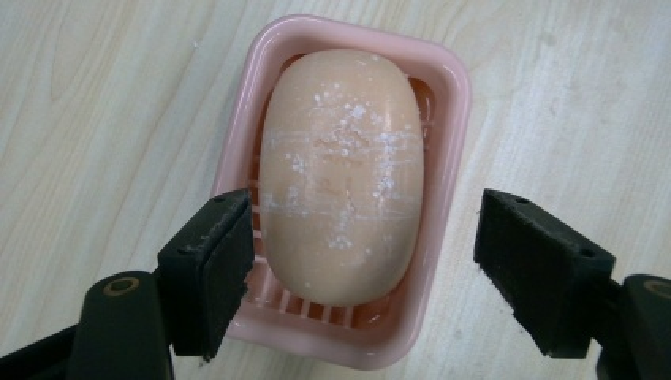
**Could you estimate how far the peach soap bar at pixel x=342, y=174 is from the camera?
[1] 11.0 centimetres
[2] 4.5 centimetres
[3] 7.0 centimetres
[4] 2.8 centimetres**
1

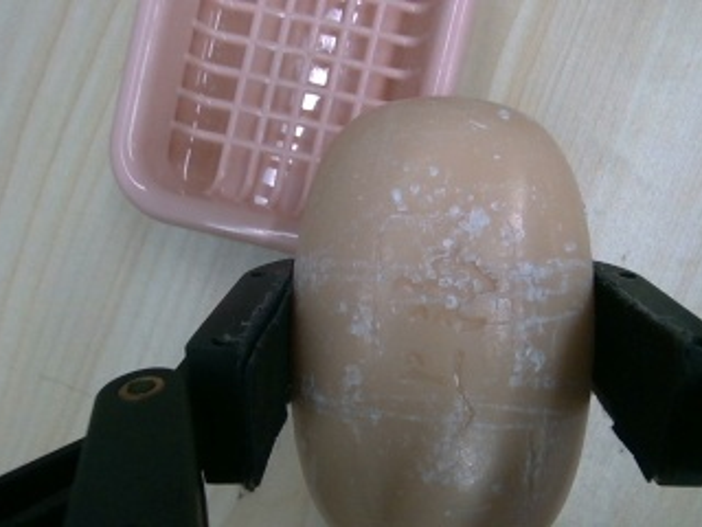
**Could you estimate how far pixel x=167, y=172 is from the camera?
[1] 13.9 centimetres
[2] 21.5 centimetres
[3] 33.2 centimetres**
1

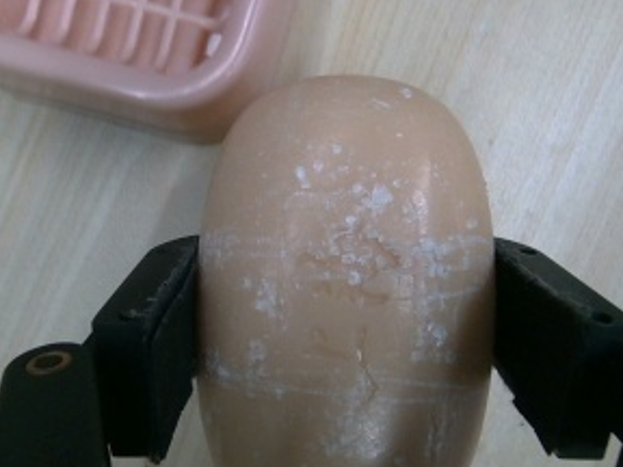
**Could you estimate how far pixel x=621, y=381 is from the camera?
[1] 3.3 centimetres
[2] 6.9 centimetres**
2

